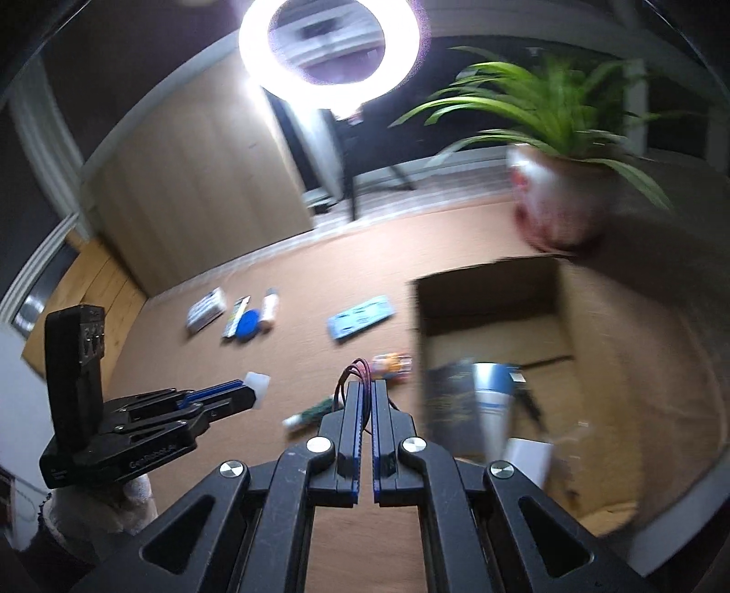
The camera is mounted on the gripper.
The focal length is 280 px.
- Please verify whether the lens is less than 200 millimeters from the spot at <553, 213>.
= No
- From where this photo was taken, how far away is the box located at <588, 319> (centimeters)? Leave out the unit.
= 20.0
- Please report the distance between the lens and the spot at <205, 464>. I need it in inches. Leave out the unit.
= 11.3
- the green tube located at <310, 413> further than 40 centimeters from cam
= No
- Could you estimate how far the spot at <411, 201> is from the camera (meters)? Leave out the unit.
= 0.503
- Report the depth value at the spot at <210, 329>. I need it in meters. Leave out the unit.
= 0.450
